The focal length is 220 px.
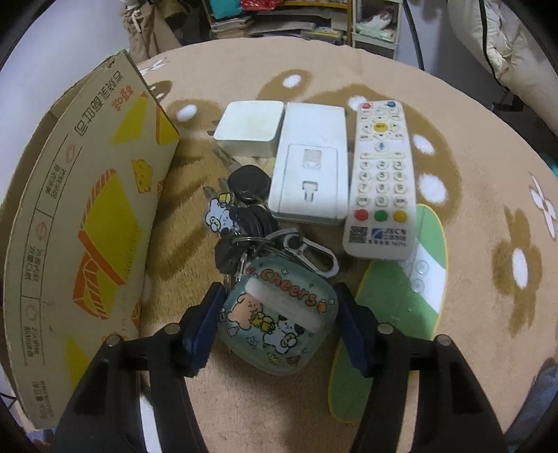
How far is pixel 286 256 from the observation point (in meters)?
0.12

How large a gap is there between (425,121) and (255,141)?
0.17 m

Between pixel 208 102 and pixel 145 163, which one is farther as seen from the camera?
pixel 208 102

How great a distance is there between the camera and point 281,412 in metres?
0.10

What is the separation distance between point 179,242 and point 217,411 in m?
0.12

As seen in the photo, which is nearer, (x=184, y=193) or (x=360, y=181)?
(x=360, y=181)

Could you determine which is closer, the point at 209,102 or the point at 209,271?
the point at 209,271

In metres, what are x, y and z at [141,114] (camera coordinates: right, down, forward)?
(-0.100, -0.086, 0.117)

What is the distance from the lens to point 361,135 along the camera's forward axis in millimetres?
140

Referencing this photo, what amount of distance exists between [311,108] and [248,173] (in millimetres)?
76

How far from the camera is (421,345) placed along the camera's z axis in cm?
6.0

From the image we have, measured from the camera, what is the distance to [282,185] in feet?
0.42

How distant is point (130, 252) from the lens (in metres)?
0.12

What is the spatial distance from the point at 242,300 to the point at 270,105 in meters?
0.14

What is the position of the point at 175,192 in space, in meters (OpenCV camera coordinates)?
(-0.083, -0.031, 0.159)

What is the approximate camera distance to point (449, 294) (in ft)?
0.33

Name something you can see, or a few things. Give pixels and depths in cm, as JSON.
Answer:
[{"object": "white remote", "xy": [382, 177], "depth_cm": 11.7}, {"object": "white square adapter", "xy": [249, 127], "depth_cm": 14.7}, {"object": "white flat box", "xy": [310, 167], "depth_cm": 13.2}, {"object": "green oval card", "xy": [394, 307], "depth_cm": 10.3}]

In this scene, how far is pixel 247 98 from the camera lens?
0.19m
